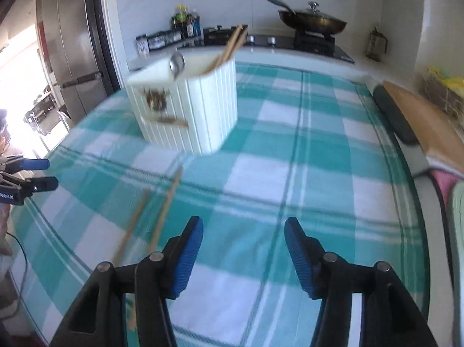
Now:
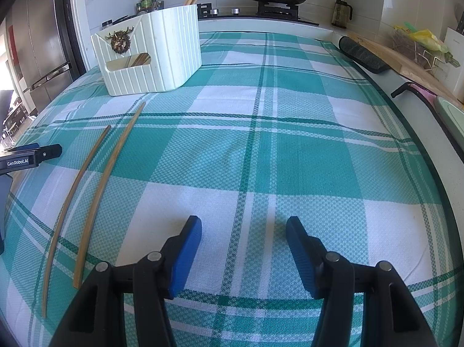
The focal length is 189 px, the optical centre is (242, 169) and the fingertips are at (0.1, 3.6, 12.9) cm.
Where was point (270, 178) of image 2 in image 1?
[286, 272]
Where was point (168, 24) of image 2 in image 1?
[206, 93]
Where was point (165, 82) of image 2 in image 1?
[202, 148]
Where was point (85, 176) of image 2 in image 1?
[131, 240]
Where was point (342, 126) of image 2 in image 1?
[356, 218]
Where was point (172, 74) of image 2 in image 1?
[210, 140]
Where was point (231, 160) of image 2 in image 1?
[259, 252]
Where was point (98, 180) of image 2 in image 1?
[145, 249]
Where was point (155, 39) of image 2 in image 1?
[193, 108]
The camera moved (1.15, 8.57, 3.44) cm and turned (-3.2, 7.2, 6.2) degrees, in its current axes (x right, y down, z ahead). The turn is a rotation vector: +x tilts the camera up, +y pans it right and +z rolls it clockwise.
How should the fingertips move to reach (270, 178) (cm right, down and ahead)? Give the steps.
Match in image 1: (286, 272)
Lens distortion: too large to triangulate
Depth by eye: about 14.8 cm
Right of the camera = (x - centre x) * depth / focal length = (270 - 242) * 14.8 / 189 = 2.2 cm
Down from the camera = (y - centre y) * depth / focal length = (178 - 169) * 14.8 / 189 = 0.7 cm
From the fingertips = (right, down, depth) - fingertips = (2.2, 0.7, 14.8) - (0.1, 3.6, 12.9) = (2.1, -2.9, 1.9) cm
Would closing now pinch that exact spot? no
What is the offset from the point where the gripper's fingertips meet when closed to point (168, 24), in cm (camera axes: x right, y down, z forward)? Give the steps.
Match in image 1: (206, 93)
Lens distortion: too large to triangulate
Depth by eye: about 17.5 cm
Right of the camera: about -9.5 cm
Down from the camera: about -18.7 cm
From the fingertips = (right, down, depth) - fingertips = (-9.5, -18.7, 17.5) - (0.1, 3.6, 12.9) = (-9.6, -22.3, 4.6) cm
Would closing now pinch that exact spot? no
